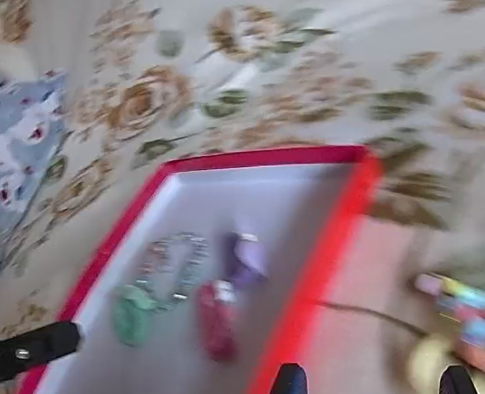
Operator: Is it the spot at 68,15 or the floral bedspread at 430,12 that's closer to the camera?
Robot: floral bedspread at 430,12
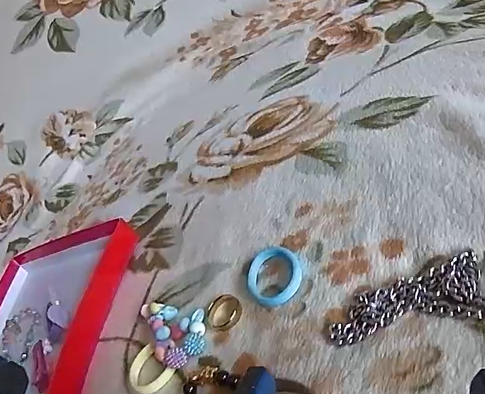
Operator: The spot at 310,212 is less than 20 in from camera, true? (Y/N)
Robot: Y.
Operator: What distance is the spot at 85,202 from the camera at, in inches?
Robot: 21.9
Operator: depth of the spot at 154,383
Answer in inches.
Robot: 9.5
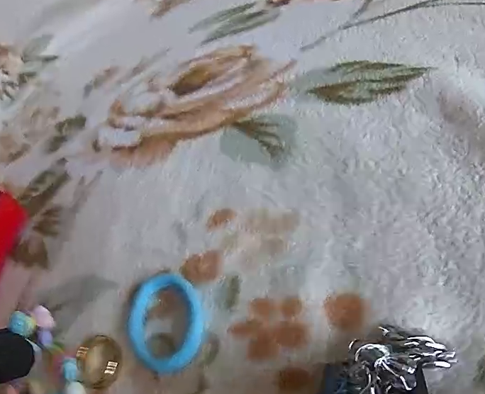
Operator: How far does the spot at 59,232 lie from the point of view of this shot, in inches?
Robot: 9.9
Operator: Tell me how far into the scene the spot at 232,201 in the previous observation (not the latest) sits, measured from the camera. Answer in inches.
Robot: 13.1
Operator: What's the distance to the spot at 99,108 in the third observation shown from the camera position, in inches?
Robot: 13.1
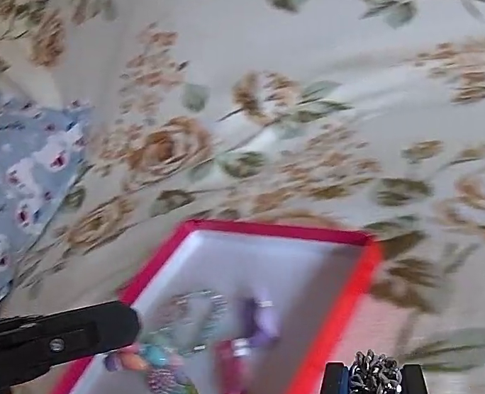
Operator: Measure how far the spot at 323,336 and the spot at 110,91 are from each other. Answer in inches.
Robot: 25.6
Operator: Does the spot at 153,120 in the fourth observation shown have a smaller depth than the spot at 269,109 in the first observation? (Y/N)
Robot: N.
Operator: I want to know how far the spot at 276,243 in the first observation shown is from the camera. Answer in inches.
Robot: 11.4
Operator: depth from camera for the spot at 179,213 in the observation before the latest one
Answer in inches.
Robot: 8.0
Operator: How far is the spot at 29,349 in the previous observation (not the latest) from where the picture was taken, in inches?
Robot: 6.9
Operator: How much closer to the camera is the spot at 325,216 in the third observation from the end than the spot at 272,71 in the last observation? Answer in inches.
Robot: 13.2
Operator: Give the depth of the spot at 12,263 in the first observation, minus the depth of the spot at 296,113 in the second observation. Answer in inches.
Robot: 10.6
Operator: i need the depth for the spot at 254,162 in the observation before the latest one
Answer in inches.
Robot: 7.9
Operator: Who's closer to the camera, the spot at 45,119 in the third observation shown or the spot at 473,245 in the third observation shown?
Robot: spot at 473,245 in the third observation shown
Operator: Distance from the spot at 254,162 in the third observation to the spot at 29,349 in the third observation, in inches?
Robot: 5.3
